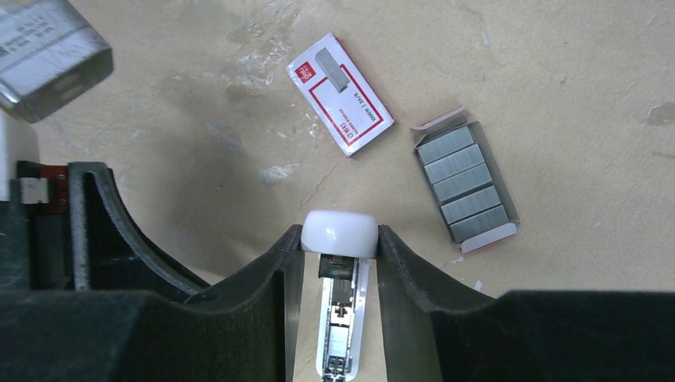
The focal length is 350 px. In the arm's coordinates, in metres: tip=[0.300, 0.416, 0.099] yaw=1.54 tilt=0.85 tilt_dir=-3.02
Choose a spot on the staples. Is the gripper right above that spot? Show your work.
Staples: pixel (465, 185)
Spot straight below the gripper: (340, 232)
Gap right in the picture ≈ 0.064 m
Gap up in the picture ≈ 0.018 m
Picture right, in the arm's axes = (cos(yaw), sin(yaw)) = (cos(1.54), sin(1.54)) = (0.031, 1.000)
Picture up, in the arm's axes = (-sin(yaw), cos(yaw)) = (-1.000, 0.031)
Move = gap right × picture right + gap up × picture up = 0.064 × (0.031, 1.000) + 0.018 × (-1.000, 0.031) = (-0.016, 0.065) m
Target = tip + move = (0.300, 0.416) + (-0.016, 0.065) = (0.284, 0.481) m
Distance to move = √((-0.016)² + 0.065²) = 0.067 m
Lined up (within 0.02 m)? 0.067 ≥ 0.02, so no
